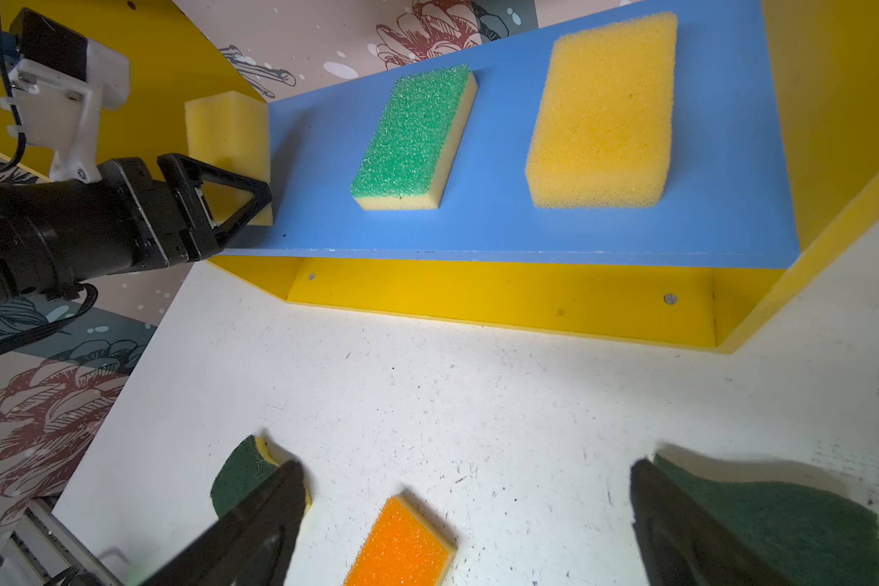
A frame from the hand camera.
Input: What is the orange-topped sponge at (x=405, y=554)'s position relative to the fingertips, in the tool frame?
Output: You'd move 4.8 centimetres to the left, 21.0 centimetres down and 8.4 centimetres forward.
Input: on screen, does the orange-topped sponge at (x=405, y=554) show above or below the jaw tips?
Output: The orange-topped sponge at (x=405, y=554) appears below the jaw tips in the picture.
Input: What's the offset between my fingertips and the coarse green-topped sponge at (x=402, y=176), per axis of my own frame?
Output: 4.2 centimetres to the left, 4.9 centimetres up and 17.5 centimetres forward in the gripper frame.
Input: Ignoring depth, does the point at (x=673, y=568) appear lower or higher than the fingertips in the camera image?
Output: In the camera image, the point at (x=673, y=568) appears lower than the fingertips.
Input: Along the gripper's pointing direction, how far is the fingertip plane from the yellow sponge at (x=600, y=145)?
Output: About 12.0 centimetres along the axis.
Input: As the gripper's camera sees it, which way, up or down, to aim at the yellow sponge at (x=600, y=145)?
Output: Looks like up.
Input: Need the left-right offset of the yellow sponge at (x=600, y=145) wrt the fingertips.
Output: 7.1 centimetres to the right, roughly.
